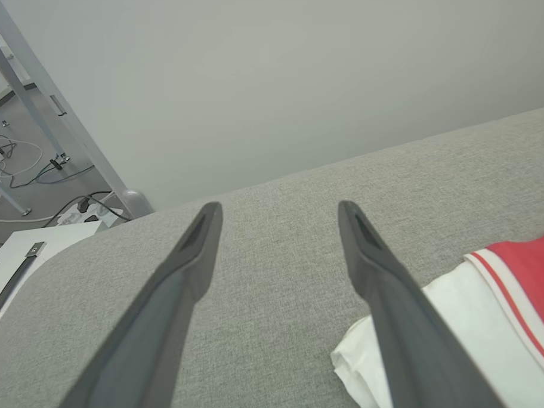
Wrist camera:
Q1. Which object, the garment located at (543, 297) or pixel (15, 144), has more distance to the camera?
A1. Pixel (15, 144).

